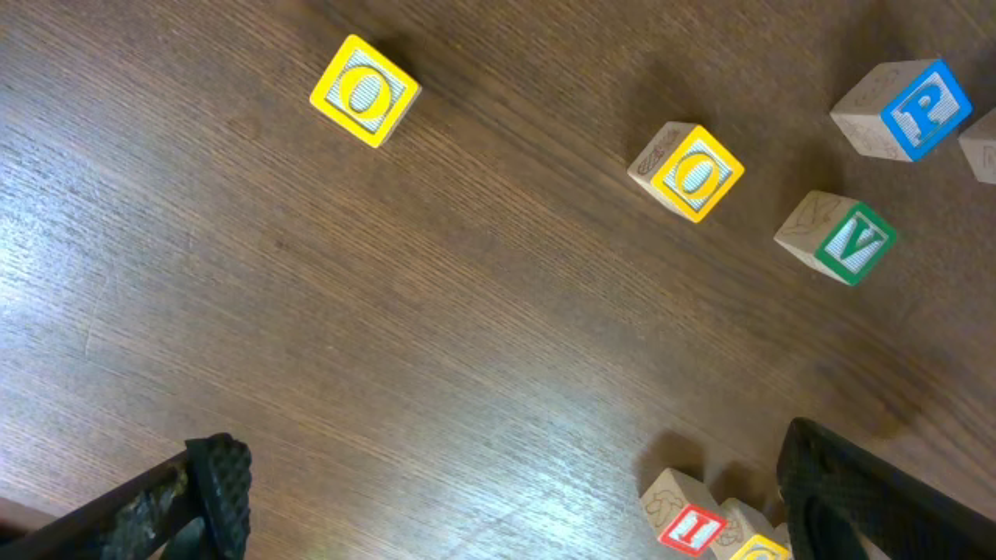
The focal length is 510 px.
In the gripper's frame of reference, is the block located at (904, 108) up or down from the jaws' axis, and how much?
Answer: It's 45 mm up in the gripper's frame.
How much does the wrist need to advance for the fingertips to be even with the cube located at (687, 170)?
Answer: It's 140 mm.
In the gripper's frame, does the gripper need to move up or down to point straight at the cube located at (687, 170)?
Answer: It's up.
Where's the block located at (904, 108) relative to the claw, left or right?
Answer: Right, judging by the image.
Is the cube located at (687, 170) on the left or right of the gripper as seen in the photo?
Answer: Pretty sure it's right.
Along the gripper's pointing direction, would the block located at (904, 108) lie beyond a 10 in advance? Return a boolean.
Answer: false
